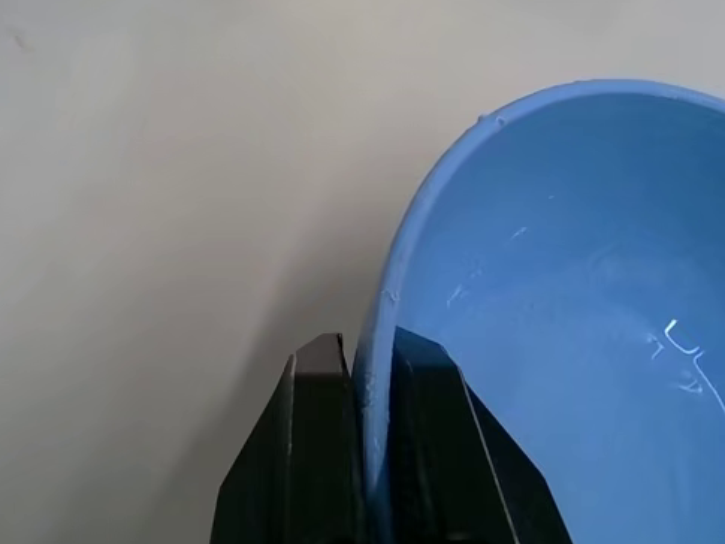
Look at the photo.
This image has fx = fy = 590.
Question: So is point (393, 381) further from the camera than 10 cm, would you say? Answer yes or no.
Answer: No

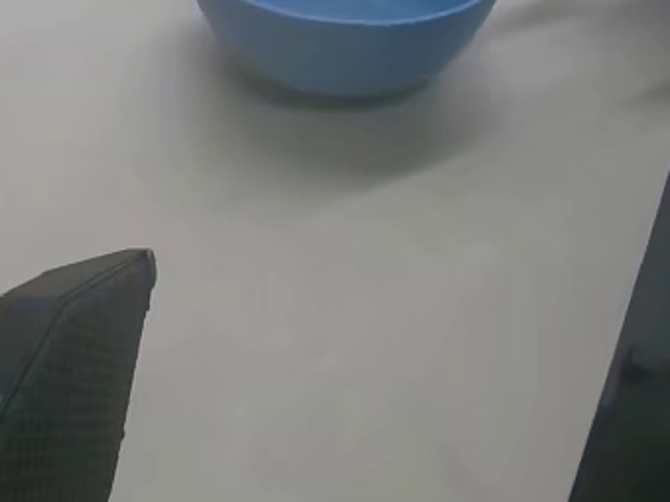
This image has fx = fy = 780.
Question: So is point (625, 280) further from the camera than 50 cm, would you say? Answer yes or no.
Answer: No

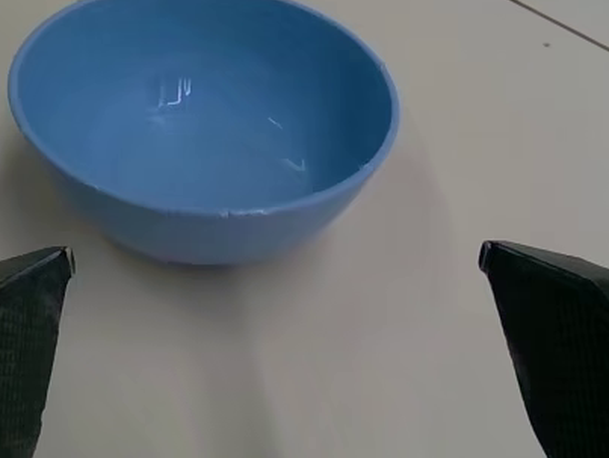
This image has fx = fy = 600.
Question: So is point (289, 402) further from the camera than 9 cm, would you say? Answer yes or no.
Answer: Yes

